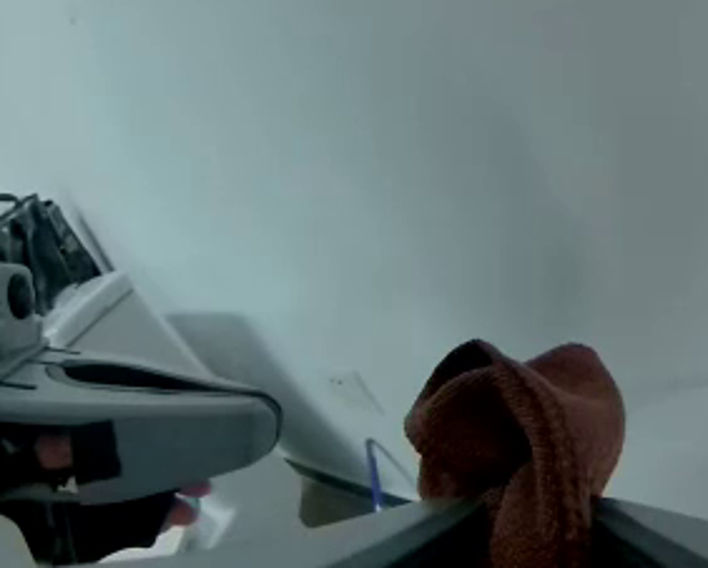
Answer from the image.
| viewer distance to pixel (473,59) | 20.0 cm |
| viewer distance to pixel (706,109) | 12.6 cm |
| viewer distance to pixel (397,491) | 73.1 cm |
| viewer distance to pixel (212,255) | 54.0 cm |
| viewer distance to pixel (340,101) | 27.9 cm |
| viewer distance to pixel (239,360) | 72.8 cm |
